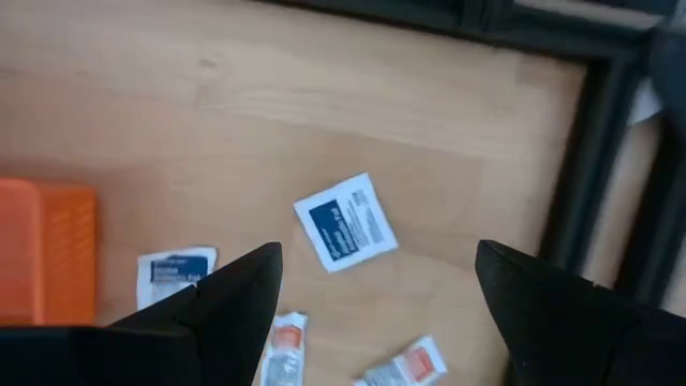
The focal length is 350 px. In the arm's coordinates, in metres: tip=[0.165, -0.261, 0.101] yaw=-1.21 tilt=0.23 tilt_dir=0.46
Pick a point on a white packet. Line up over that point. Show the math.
White packet: pixel (348, 232)
Going straight down, the gripper lands at: (366, 203)
Error right in the image ≈ -0.011 m
Error up in the image ≈ -0.018 m
Image right, in the arm's axes = (cos(yaw), sin(yaw)) = (cos(-1.21), sin(-1.21)) = (0.353, -0.936)
Image up, in the arm's axes = (-sin(yaw), cos(yaw)) = (0.936, 0.353)
Move = error right · image right + error up · image up = -0.011 · (0.353, -0.936) + (-0.018) · (0.936, 0.353) = (-0.021, 0.004) m
Target = tip + move = (0.165, -0.261) + (-0.021, 0.004) = (0.144, -0.257) m
Distance to move = √((-0.021)² + 0.004²) = 0.021 m
Lined up before moving (within 0.02 m)? 0.021 ≥ 0.02, so no
